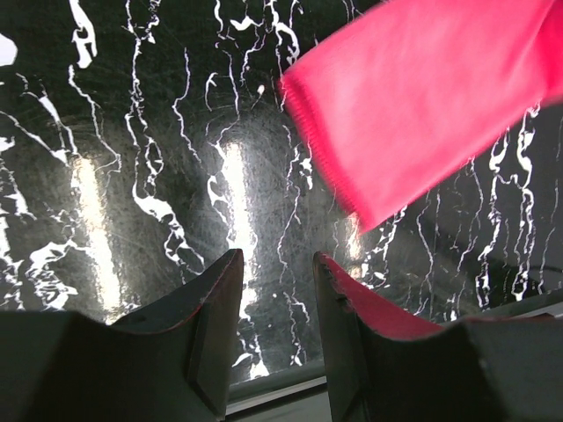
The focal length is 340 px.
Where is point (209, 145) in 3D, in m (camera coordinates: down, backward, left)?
(-0.053, -0.263, 0.056)

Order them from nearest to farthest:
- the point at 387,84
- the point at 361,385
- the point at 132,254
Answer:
the point at 361,385 → the point at 132,254 → the point at 387,84

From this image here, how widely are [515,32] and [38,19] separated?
384mm

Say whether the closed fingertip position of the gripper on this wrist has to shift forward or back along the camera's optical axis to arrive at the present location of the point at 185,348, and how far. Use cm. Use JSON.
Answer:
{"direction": "back", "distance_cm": 8.8}

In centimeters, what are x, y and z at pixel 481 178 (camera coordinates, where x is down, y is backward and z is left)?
(-3.9, -36.2, -21.1)

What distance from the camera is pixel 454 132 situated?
1.048ft

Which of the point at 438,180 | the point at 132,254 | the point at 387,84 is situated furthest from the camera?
the point at 438,180

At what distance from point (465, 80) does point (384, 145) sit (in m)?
0.098

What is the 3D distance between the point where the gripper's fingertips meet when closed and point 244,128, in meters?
0.150

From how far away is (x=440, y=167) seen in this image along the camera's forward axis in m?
0.325

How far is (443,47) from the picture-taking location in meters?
0.298

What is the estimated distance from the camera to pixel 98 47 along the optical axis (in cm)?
22.5

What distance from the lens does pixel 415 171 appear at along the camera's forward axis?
0.319 meters

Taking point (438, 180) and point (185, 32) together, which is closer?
point (185, 32)

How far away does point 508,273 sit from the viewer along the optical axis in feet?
1.342

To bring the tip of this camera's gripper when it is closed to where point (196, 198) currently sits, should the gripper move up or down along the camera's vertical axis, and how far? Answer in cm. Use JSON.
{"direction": "up", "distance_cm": 3.2}

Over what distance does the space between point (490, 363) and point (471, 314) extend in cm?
43.6

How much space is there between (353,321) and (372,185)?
25.0 centimetres

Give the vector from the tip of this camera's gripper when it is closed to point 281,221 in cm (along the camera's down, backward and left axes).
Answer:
(-1.3, -14.7, -0.1)

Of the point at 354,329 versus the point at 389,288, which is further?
the point at 389,288

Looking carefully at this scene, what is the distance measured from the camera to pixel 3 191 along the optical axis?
0.225m

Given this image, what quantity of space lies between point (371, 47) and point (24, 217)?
0.290 metres

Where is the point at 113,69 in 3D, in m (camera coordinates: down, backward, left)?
(-0.099, -0.231, 0.115)

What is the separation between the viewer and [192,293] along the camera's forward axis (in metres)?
0.091

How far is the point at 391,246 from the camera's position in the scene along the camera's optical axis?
34.1 cm

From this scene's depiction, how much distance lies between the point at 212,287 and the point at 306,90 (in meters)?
0.213

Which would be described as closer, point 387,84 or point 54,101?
point 54,101
